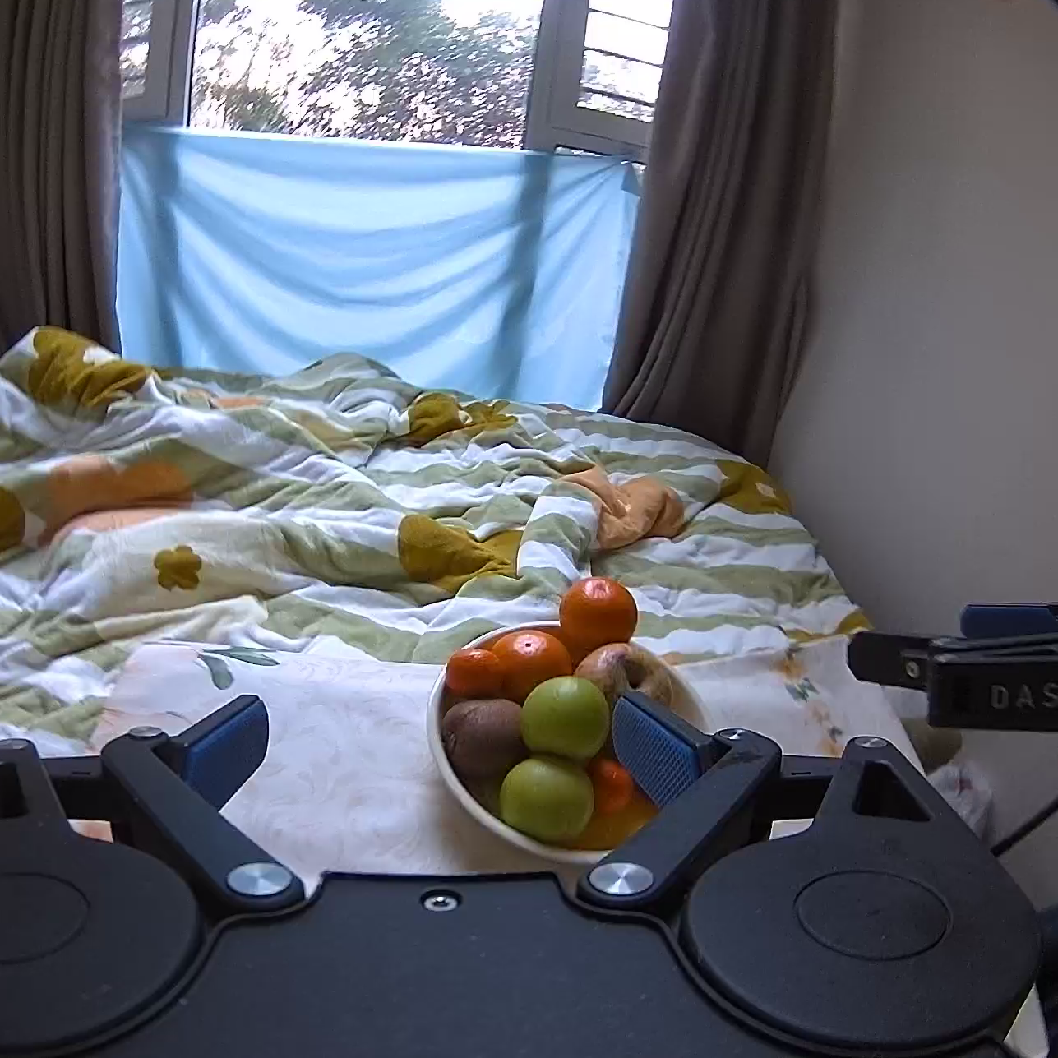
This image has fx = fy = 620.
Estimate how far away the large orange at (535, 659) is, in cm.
42.3
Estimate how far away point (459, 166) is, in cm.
122.9
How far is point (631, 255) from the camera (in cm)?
125.7
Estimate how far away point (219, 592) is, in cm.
74.7
